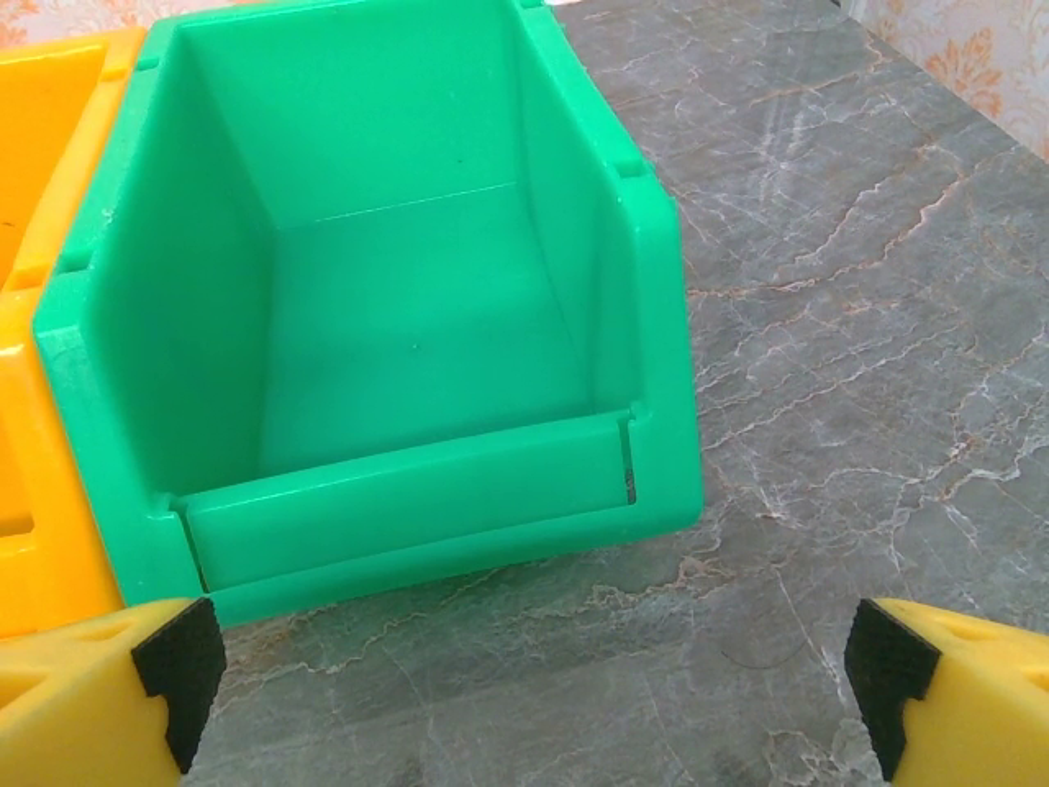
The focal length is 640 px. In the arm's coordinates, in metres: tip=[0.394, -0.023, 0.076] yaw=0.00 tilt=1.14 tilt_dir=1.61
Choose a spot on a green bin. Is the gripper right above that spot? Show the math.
Green bin: pixel (408, 494)
Where the gripper would land: (560, 724)
Error right in the picture ~ -0.027 m
Error up in the picture ~ 0.035 m
Picture right, in the arm's axes = (cos(yaw), sin(yaw)) = (cos(0.00), sin(0.00)) = (1.000, 0.000)
Picture up, in the arm's axes = (-sin(yaw), cos(yaw)) = (0.000, 1.000)
Move = error right * picture right + error up * picture up = -0.027 * (1.000, 0.000) + 0.035 * (0.000, 1.000) = (-0.027, 0.035) m
Goal = tip + move = (0.394, -0.023) + (-0.027, 0.035) = (0.367, 0.012) m
Length of the move = sqrt((-0.027)**2 + 0.035**2) = 0.044 m
Lined up (within 0.02 m)? 0.044 >= 0.02, so no
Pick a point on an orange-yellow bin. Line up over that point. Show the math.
Orange-yellow bin: pixel (15, 394)
Where the gripper would land: (560, 724)
Error right in the picture ~ -0.094 m
Error up in the picture ~ 0.042 m
Picture right, in the arm's axes = (cos(yaw), sin(yaw)) = (cos(0.00), sin(0.00)) = (1.000, 0.000)
Picture up, in the arm's axes = (-sin(yaw), cos(yaw)) = (0.000, 1.000)
Move = error right * picture right + error up * picture up = -0.094 * (1.000, 0.000) + 0.042 * (0.000, 1.000) = (-0.094, 0.042) m
Goal = tip + move = (0.394, -0.023) + (-0.094, 0.042) = (0.300, 0.019) m
Length of the move = sqrt((-0.094)**2 + 0.042**2) = 0.103 m
Already lined up (within 0.02 m)? 0.103 >= 0.02, so no
